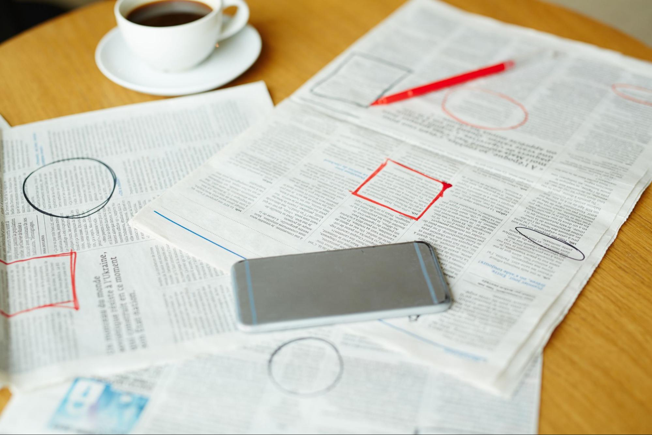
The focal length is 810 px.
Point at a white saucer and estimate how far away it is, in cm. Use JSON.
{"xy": [184, 80], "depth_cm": 72.3}
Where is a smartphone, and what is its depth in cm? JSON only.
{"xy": [338, 286], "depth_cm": 53.6}
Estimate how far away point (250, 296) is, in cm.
53.2
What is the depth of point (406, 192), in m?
0.619
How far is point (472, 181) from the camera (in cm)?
63.2
